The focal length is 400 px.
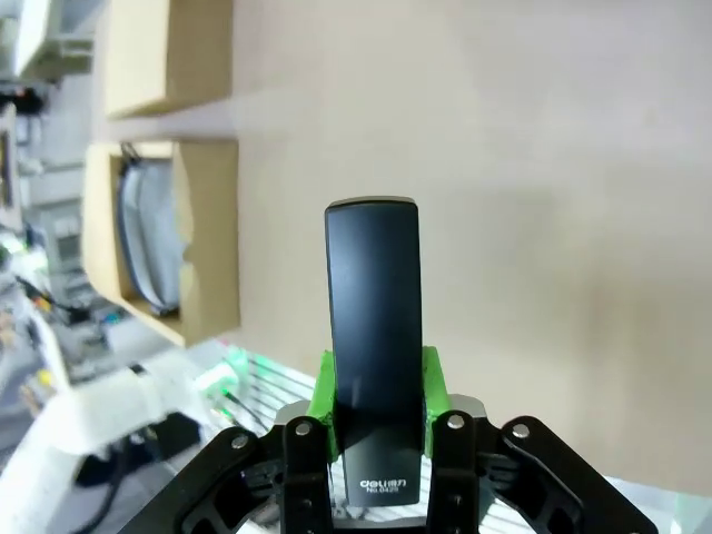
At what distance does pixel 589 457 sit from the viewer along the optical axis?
11.46 inches

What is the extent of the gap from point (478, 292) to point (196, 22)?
40.1cm

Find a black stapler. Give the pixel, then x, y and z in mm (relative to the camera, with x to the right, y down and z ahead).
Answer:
(375, 302), at (6, 8, 117)

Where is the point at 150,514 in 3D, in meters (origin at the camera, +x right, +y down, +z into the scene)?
(-0.048, 0.056, 0.075)

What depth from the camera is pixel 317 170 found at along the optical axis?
0.382m

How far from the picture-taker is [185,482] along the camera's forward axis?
85mm

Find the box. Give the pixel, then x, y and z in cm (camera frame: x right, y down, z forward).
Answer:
[213,250], at (-16.3, -2.7, 44.3)

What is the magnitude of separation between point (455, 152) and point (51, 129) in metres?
4.754

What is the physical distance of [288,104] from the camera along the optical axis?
0.383 meters

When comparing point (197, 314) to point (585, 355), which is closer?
point (585, 355)

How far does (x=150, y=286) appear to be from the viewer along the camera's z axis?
0.484m

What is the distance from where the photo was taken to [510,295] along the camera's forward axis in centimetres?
30.6

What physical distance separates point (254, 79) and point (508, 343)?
370 mm

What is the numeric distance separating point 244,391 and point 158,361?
18.1cm

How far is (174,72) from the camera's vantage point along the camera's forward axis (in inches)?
14.07

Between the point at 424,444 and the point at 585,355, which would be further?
the point at 585,355

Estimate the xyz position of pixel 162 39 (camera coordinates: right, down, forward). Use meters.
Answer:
(-0.202, -0.245, 0.341)

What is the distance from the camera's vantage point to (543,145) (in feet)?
0.863

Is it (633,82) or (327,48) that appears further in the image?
(327,48)
